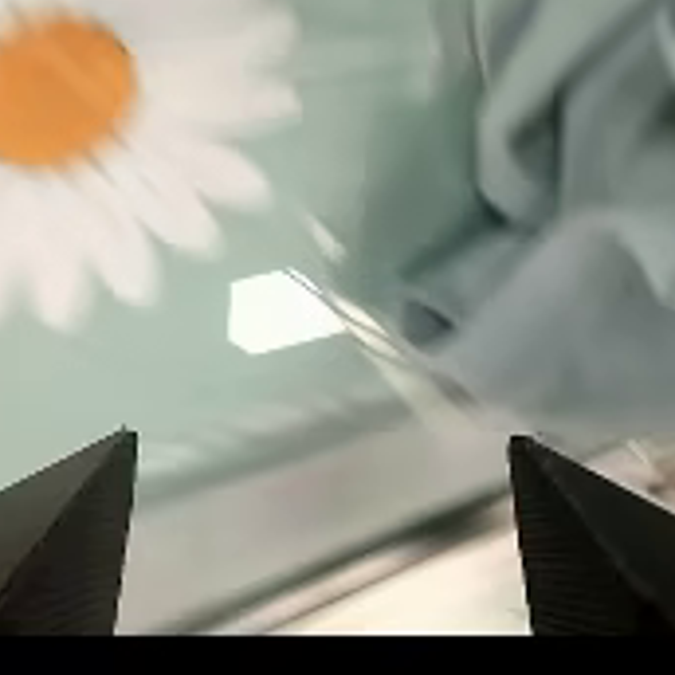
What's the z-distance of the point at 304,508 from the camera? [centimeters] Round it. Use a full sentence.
The z-distance from the camera to the point at 304,508 is 31 cm.
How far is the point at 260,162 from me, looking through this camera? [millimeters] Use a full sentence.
The point at 260,162 lies at roughly 243 mm from the camera.
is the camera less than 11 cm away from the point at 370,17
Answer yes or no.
No.
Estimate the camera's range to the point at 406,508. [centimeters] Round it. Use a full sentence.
The camera sees the point at 406,508 at a depth of 33 cm.
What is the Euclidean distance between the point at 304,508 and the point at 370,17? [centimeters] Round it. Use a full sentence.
distance from the point at 304,508 to the point at 370,17 is roughly 15 cm
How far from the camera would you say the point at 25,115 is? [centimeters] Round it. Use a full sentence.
The point at 25,115 sits 21 cm from the camera.
